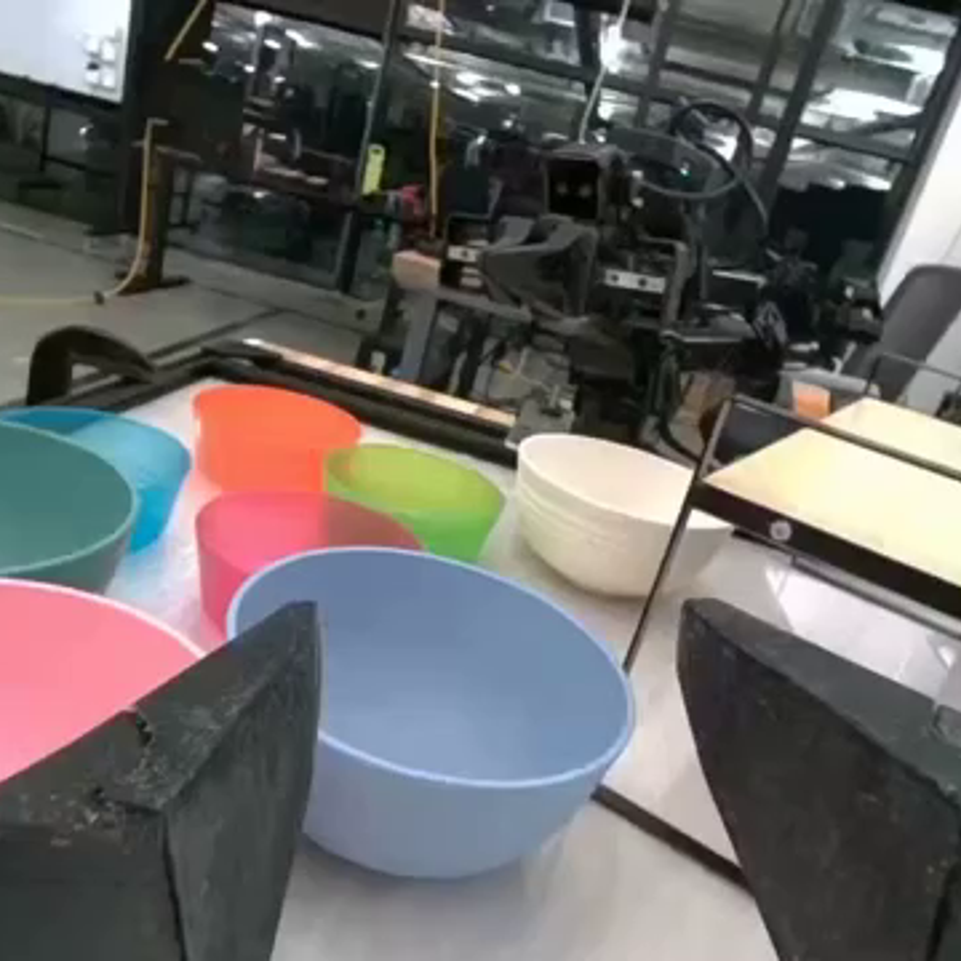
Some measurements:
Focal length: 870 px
Would the pink bowl at [262, 524] sit on the left once the photo is rotated through 180 degrees? No
Would it be wrong to say the part of the pink bowl at [262, 524] is in the right half of the picture? Yes
